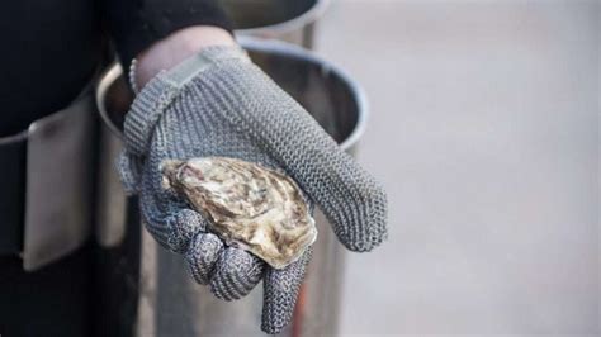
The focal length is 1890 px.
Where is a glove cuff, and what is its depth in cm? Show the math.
Pixel: (169, 93)
Opposite edges: (126, 134), (228, 46)
Size in the image = sqrt((228 - 126)^2 + (134 - 46)^2) = 135 px
Physical size ≈ 8.5 cm
Distance = focal length * physical size / size in the image = 1890 * 8.5 / 135 = 119.0 cm
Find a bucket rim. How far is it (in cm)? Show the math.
Pixel: (268, 50)
Opposite edges: (98, 82), (361, 88)
Size in the image = sqrt((361 - 98)^2 + (88 - 82)^2) = 263 px
Physical size ≈ 19.7 cm
Distance = focal length * physical size / size in the image = 1890 * 19.7 / 263 = 141.6 cm
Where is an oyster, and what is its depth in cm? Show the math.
Pixel: (246, 205)
Opposite edges: (164, 161), (312, 242)
Size in the image = sqrt((312 - 164)^2 + (242 - 161)^2) = 169 px
Physical size ≈ 9.9 cm
Distance = focal length * physical size / size in the image = 1890 * 9.9 / 169 = 110.7 cm
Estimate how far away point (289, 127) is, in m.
1.13
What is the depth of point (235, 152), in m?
1.15
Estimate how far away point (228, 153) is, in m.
1.15
